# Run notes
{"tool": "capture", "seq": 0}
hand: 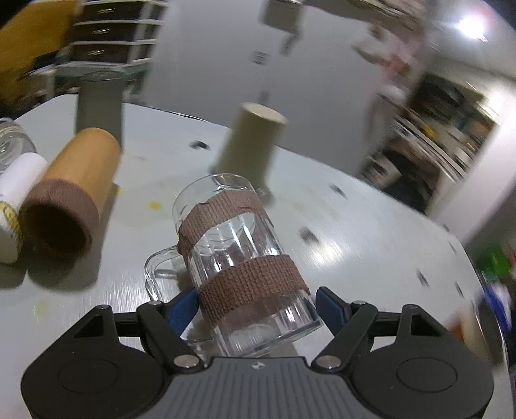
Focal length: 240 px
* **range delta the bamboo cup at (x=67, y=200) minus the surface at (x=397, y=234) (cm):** -27.1
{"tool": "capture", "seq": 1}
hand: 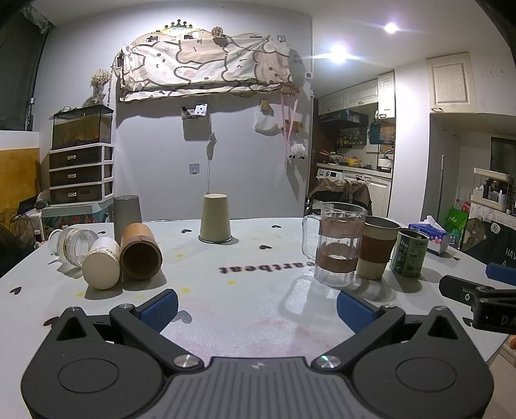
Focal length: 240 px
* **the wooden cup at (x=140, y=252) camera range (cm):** 38.7
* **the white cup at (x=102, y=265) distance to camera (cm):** 30.4
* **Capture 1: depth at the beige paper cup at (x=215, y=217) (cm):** 53.7
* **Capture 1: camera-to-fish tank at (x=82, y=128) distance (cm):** 85.2
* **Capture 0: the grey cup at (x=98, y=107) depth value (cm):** 20.5
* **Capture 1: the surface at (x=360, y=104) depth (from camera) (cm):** 227.8
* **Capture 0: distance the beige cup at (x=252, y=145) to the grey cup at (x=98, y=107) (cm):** 19.4
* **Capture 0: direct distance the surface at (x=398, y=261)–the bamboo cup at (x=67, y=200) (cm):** 42.2
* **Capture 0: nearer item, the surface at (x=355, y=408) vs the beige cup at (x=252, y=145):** surface at (x=355, y=408)
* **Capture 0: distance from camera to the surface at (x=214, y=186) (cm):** 15.7
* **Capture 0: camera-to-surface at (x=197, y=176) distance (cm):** 30.1
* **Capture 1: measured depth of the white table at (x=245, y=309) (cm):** 31.0
